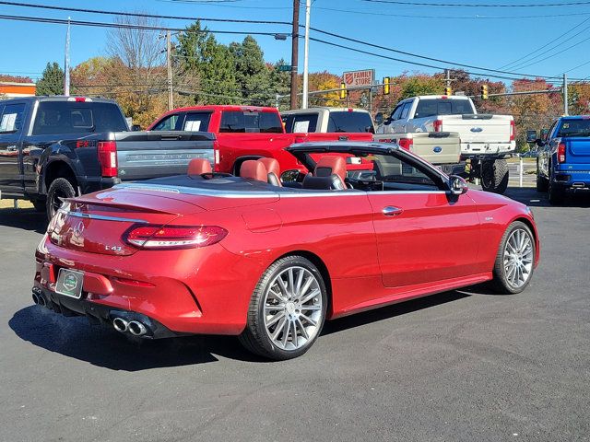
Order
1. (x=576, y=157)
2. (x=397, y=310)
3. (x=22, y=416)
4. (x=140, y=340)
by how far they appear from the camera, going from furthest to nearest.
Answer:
(x=576, y=157)
(x=397, y=310)
(x=140, y=340)
(x=22, y=416)

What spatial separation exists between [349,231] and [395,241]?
0.54 metres

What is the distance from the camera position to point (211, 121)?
12.2 meters

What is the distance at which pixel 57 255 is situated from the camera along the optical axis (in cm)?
456

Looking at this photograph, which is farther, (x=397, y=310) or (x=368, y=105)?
(x=368, y=105)

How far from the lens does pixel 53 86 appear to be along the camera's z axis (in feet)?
235

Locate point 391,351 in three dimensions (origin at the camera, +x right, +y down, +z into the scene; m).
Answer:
(0.72, 0.97, 4.77)

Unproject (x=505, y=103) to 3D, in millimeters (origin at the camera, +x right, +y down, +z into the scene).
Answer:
(21401, -11942, 65188)

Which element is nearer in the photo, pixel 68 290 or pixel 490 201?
pixel 68 290

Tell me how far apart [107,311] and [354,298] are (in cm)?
188

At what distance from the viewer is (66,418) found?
365 cm

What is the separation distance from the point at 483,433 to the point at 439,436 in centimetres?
25

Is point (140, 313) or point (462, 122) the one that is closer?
point (140, 313)

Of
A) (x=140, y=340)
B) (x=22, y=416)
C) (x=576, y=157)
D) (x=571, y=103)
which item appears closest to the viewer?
(x=22, y=416)

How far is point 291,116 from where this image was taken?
15.1 meters

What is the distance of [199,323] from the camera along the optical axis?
410 cm

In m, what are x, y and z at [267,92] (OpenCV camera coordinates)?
(-2.99, -14.12, 70.44)

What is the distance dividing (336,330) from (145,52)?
43.9 m

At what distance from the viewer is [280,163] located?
1233 centimetres

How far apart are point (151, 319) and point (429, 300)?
10.6 feet

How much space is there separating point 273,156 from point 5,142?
185 inches

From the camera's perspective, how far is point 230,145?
1189 cm

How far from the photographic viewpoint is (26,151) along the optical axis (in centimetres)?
1053
